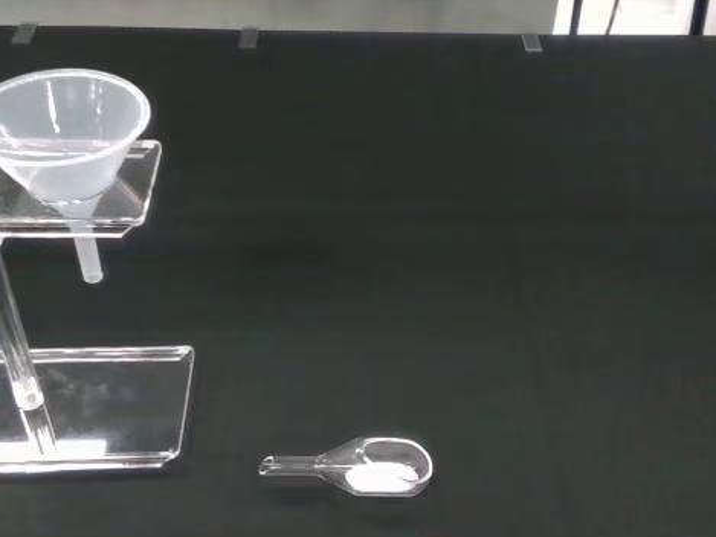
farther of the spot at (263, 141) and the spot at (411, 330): the spot at (263, 141)
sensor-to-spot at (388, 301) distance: 0.703m
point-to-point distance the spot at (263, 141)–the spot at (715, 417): 0.460m
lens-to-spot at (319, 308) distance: 0.696m
